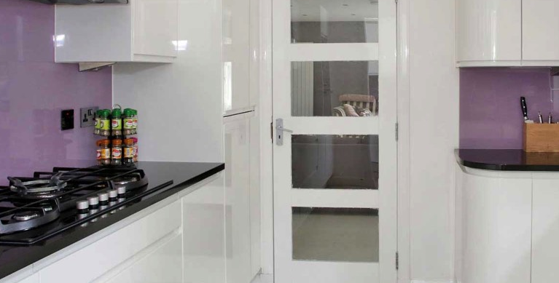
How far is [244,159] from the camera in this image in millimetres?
4225

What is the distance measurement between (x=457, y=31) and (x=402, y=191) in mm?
980

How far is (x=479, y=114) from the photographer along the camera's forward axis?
4519mm

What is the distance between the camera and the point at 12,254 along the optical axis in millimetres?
1749

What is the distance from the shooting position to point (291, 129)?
4694mm

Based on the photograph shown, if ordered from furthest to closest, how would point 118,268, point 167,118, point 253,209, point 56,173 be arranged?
point 253,209
point 167,118
point 56,173
point 118,268

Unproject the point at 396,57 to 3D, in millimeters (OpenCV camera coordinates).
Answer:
(679, -495, 4600)

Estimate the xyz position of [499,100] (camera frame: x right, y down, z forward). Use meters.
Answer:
(1.24, -0.24, 4.50)

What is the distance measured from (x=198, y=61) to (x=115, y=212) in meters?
1.57

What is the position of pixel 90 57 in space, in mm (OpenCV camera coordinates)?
(-773, -342, 3121)

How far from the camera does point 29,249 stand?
1793mm

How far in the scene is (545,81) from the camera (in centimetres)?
447

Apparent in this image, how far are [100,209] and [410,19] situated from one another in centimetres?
274

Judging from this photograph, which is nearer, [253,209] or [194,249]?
[194,249]

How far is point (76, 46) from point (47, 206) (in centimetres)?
113

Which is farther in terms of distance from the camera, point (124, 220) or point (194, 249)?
point (194, 249)

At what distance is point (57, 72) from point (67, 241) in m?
1.41

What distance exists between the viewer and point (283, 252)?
187 inches

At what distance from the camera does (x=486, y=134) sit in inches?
178

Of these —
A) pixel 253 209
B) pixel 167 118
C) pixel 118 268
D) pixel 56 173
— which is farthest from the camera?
pixel 253 209

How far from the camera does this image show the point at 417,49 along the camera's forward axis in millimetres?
4554

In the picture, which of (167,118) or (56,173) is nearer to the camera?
(56,173)

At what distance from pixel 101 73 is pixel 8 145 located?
0.96 metres
